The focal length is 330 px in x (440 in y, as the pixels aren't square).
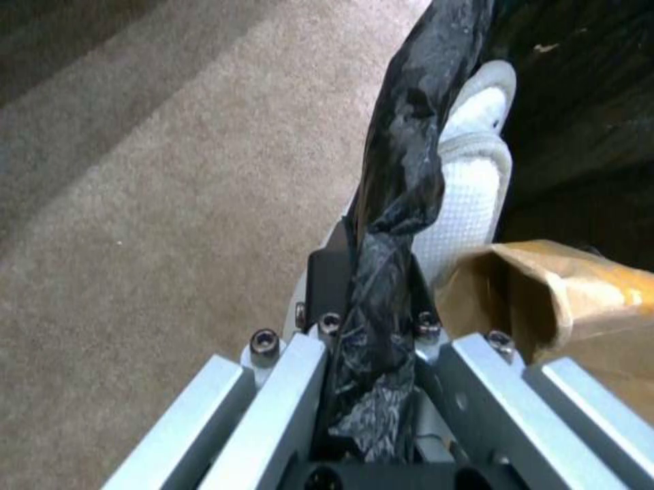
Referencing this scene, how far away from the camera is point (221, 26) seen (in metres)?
0.57

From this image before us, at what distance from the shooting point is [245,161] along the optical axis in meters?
0.48

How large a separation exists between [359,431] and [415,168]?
5.6cm

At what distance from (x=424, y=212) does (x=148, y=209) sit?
0.40 metres

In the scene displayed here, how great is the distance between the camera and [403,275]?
0.323 ft

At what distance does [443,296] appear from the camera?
0.501 feet

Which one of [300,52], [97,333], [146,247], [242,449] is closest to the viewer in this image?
[242,449]

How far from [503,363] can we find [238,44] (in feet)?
1.92

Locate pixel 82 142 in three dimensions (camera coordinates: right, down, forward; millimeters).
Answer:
(-310, -96, 423)

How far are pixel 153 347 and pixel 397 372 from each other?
1.132 feet

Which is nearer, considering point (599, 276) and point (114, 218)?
point (599, 276)

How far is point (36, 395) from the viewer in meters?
0.32

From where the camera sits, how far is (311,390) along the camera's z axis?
0.08 metres

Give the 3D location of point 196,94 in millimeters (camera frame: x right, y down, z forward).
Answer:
(-194, -167, 499)

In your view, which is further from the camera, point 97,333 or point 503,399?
point 97,333

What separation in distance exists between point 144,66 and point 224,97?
118 mm

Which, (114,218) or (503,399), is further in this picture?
(114,218)

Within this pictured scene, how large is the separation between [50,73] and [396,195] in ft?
1.80

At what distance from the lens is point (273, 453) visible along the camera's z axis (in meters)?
0.06

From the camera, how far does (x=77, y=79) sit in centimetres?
45.4

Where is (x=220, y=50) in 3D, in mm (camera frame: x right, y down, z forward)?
(-173, -237, 546)

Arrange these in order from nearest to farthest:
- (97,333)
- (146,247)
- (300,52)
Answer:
(97,333)
(146,247)
(300,52)

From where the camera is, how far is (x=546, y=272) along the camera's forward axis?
13.1 cm
